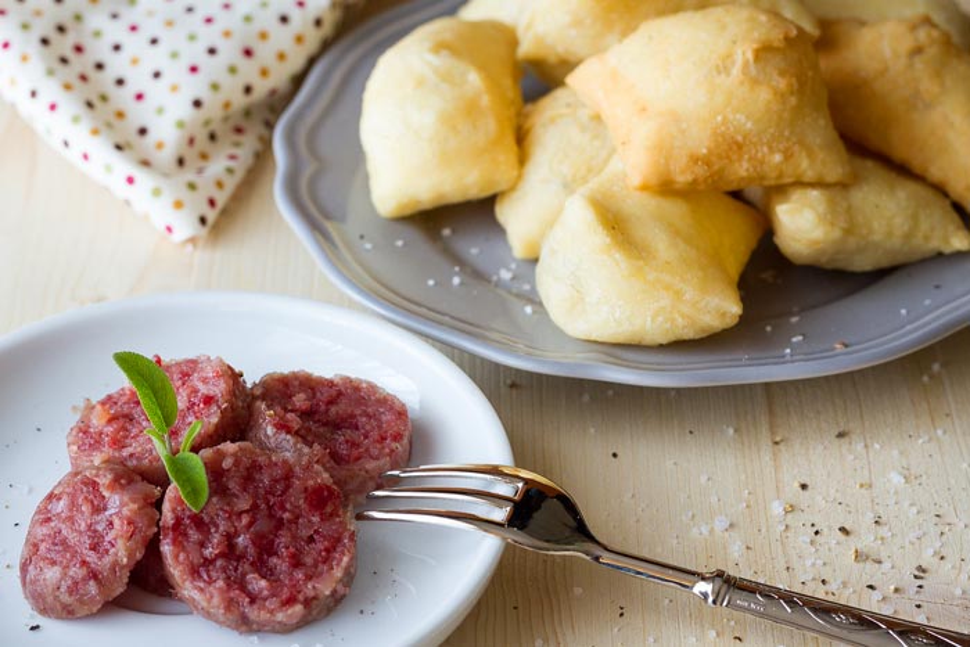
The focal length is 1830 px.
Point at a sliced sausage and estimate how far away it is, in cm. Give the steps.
Pixel: (259, 541)
Edge pixels: (162, 521), (355, 560)
Span in the image = √((355 − 162)² + (560 − 521)²) = 197 px
Physical span ≈ 5.4 cm
Depth = focal length × physical span ÷ span in the image = 1830 × 5.4 ÷ 197 = 50.2 cm
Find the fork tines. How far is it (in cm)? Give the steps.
Pixel: (446, 496)
Edge pixels: (367, 499), (520, 493)
Span in the image = √((520 − 367)² + (499 − 493)²) = 153 px
Physical span ≈ 4.4 cm
Depth = focal length × physical span ÷ span in the image = 1830 × 4.4 ÷ 153 = 52.6 cm
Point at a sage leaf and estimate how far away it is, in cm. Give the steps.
Pixel: (150, 388)
Edge pixels: (126, 351), (172, 424)
Span in the image = √((172 − 126)² + (424 − 351)²) = 86 px
Physical span ≈ 2.4 cm
Depth = focal length × physical span ÷ span in the image = 1830 × 2.4 ÷ 86 = 51.1 cm
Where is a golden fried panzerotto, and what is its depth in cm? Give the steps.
Pixel: (714, 103)
Edge pixels: (567, 78), (833, 128)
Span in the image = √((833 − 567)² + (128 − 78)²) = 271 px
Physical span ≈ 9.0 cm
Depth = focal length × physical span ÷ span in the image = 1830 × 9.0 ÷ 271 = 60.8 cm
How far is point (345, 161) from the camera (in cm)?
68.3
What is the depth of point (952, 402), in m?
0.602
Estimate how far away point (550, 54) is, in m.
0.662
